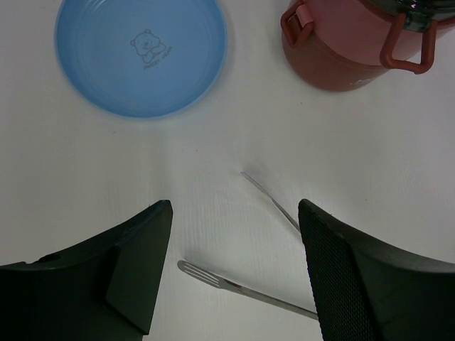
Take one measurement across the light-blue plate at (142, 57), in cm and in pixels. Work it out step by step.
Real size ≈ 19.1 cm
Edge pixels: (59, 58), (224, 58)
Size in the image = 224 - 59 = 165 px
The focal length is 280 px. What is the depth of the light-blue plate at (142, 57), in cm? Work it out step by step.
Distance = focal length * real size / size in the image = 280 * 19.1 / 165 = 32.4 cm
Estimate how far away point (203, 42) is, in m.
0.35
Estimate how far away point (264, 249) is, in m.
0.34
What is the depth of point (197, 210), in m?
0.34
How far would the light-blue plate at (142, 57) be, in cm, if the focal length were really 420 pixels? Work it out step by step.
Distance = focal length * real size / size in the image = 420 * 19.1 / 165 = 48.6 cm
